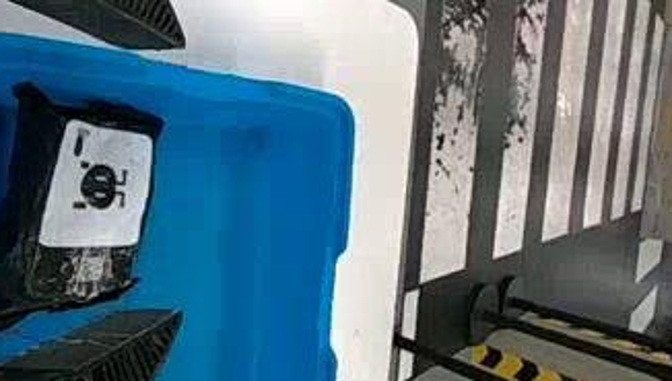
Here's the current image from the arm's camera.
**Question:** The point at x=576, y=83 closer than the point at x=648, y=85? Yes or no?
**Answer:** Yes

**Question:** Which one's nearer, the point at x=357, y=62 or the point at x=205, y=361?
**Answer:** The point at x=205, y=361

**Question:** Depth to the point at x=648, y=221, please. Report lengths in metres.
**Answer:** 5.69 meters

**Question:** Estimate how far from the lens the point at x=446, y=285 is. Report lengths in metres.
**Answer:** 2.17 meters

